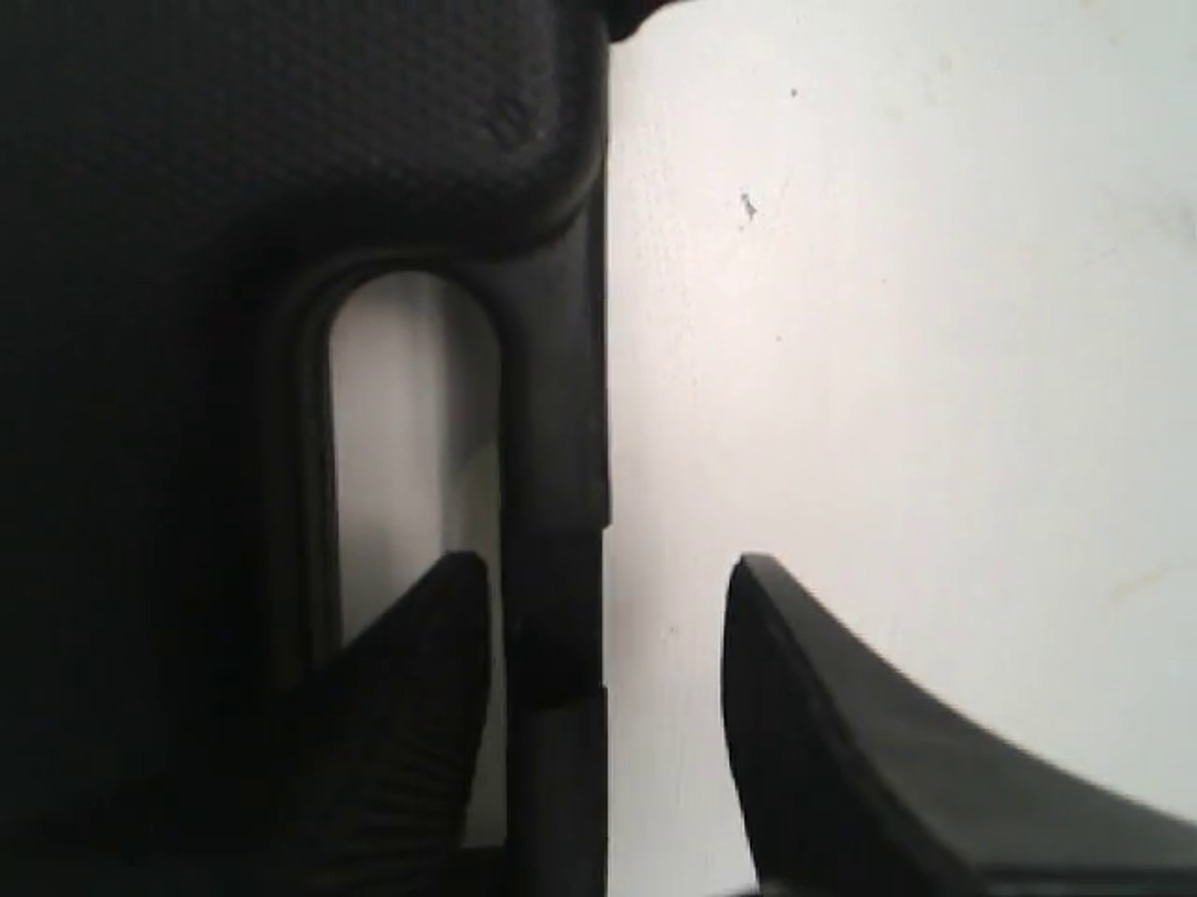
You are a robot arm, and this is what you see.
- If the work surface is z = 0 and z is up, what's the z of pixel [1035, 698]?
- Its height is 0 millimeters.
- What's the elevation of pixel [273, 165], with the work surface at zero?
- It's 54 millimeters up.
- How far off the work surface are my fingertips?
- The tips are 40 millimeters up.
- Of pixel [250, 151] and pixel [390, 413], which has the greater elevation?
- It's pixel [250, 151].
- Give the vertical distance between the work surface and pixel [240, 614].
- It's 52 millimeters up.
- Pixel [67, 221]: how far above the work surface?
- It's 55 millimeters up.
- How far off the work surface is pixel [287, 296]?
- It's 49 millimeters up.
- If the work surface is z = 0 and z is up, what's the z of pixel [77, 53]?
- It's 55 millimeters up.
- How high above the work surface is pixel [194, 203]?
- Its height is 54 millimeters.
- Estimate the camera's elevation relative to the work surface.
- It's 152 millimeters up.
